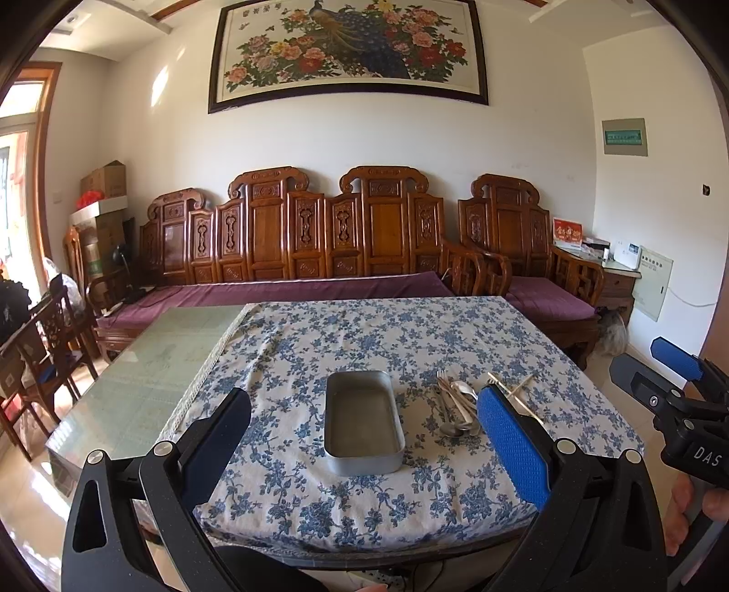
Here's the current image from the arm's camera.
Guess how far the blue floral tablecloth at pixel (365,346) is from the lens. 0.736m.
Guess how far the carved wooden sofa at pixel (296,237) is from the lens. 1.588m.
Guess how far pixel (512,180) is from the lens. 1.509m.
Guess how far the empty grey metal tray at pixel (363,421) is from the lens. 0.491m.
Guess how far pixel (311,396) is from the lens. 0.559m.
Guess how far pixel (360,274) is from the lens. 1.640m.
